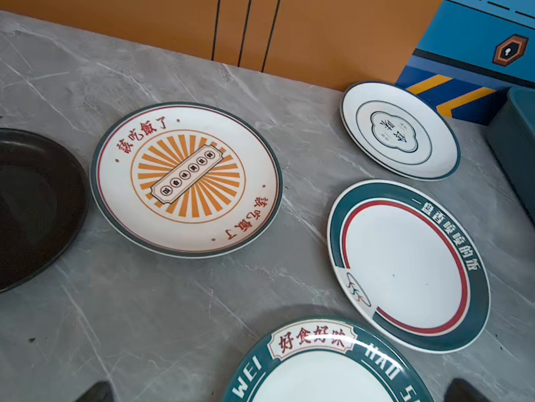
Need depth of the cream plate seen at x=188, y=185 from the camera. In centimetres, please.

33.5 cm

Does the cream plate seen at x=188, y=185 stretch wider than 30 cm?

no

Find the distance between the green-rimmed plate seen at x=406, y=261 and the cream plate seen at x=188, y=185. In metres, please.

0.242 m

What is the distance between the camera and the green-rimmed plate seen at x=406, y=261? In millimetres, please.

368 mm

